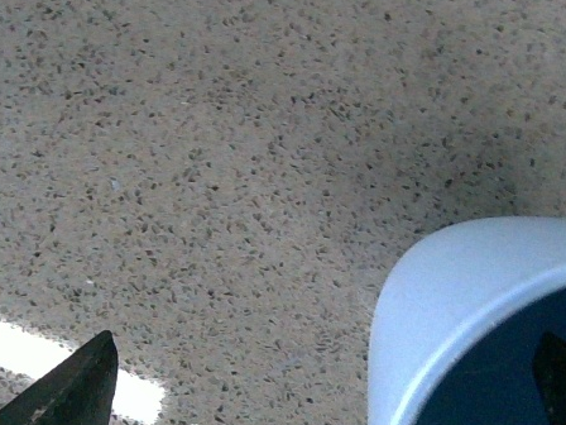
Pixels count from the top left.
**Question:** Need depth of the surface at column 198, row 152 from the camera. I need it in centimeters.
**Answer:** 18

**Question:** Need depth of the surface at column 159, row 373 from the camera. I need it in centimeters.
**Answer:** 18

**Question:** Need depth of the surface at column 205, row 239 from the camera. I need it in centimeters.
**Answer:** 18

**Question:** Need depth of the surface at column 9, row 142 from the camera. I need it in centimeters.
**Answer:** 18

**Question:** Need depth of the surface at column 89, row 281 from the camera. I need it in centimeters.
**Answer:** 18

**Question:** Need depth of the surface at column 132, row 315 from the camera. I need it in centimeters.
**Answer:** 18

